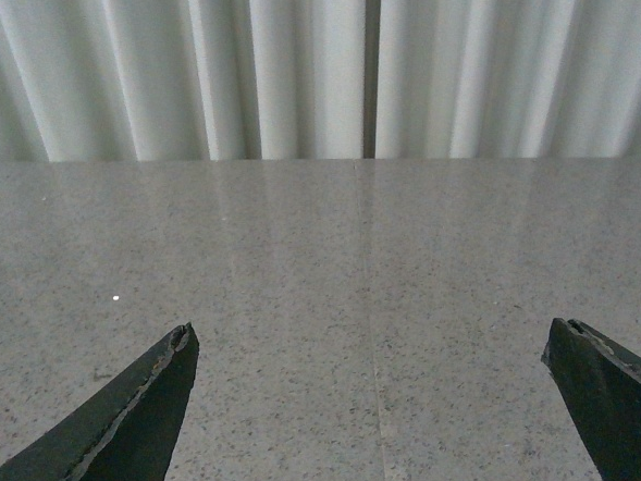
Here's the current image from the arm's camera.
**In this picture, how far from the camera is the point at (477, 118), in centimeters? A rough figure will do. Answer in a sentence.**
The point at (477, 118) has a depth from the camera of 64 centimetres.

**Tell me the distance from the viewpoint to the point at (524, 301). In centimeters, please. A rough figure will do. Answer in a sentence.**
The distance from the camera to the point at (524, 301) is 36 centimetres.

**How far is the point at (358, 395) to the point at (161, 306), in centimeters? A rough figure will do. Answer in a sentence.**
The estimated distance from the point at (161, 306) to the point at (358, 395) is 18 centimetres.

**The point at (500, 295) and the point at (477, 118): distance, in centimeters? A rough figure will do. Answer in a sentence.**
The distance separating the point at (500, 295) and the point at (477, 118) is roughly 37 centimetres.

